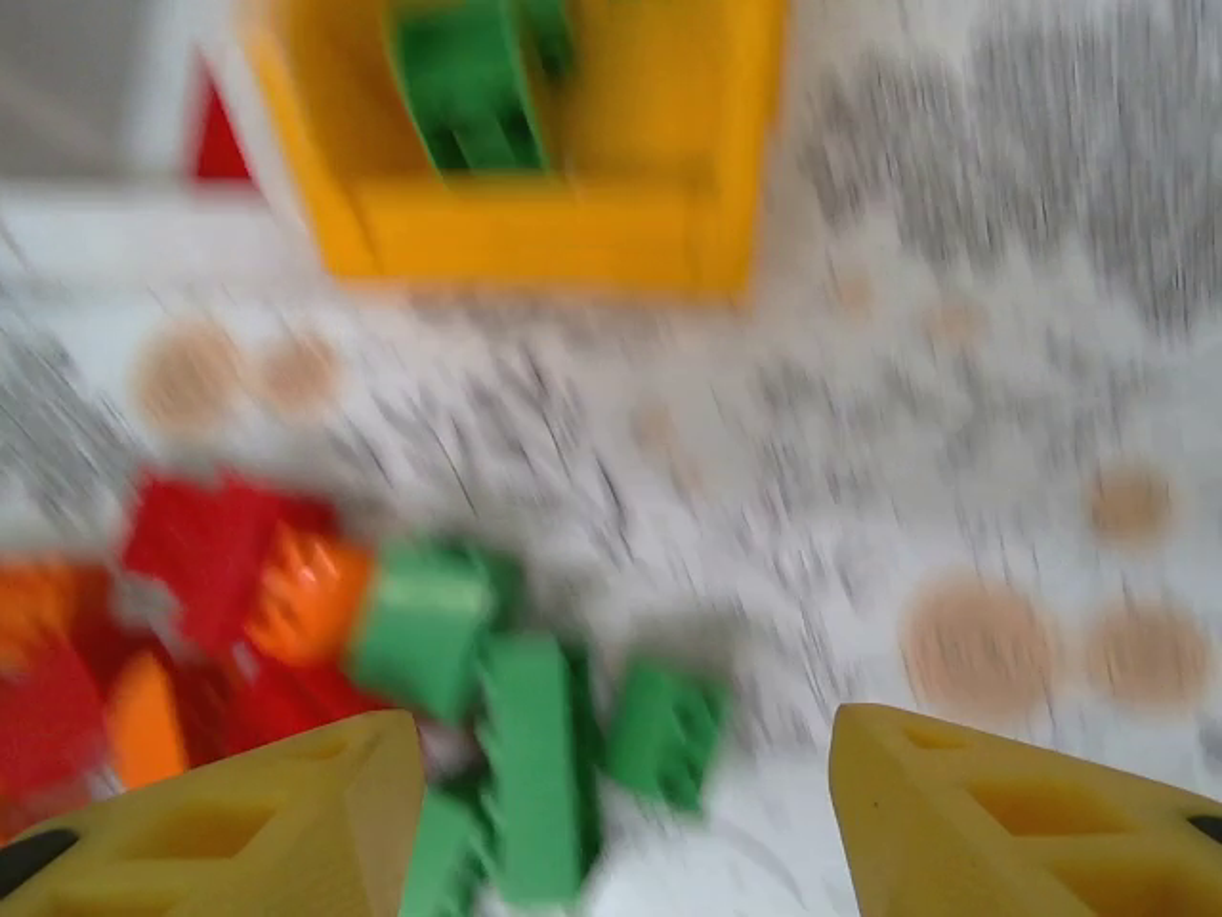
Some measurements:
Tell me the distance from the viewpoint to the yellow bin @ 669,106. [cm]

23.4 cm

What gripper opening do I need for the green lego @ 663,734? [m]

0.026 m

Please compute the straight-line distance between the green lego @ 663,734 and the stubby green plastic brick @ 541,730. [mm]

30 mm

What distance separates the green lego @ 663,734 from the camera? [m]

0.179 m

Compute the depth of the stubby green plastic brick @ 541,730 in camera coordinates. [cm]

18.2 cm

